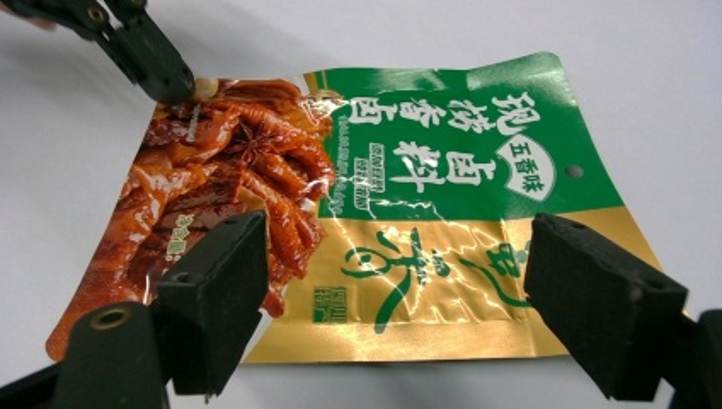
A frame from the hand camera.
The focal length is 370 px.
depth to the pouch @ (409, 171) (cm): 18
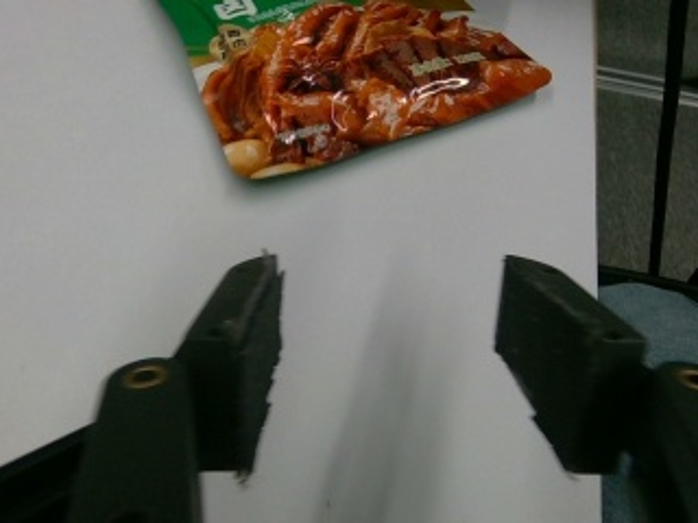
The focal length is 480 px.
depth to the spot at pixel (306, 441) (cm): 15
